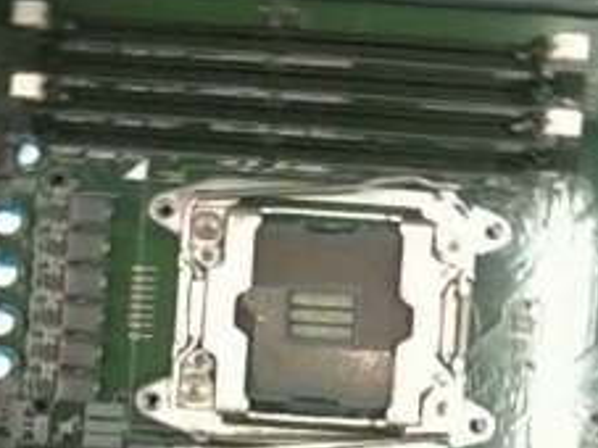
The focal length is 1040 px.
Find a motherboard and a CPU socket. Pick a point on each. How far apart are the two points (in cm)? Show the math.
Motherboard: pixel (248, 338), depth ≈ 29.9 cm
CPU socket: pixel (325, 304), depth ≈ 29.9 cm
Offset in the image plane ≈ 2.4 cm
Depth offset = 29.9 − 29.9 = 0.0 cm
Distance = √(offset in the image plane² + depth offset²) = √(2.4² + 0.0²) = 2.4 cm
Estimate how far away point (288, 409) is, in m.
0.301
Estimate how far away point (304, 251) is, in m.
0.299
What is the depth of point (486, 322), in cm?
29.8
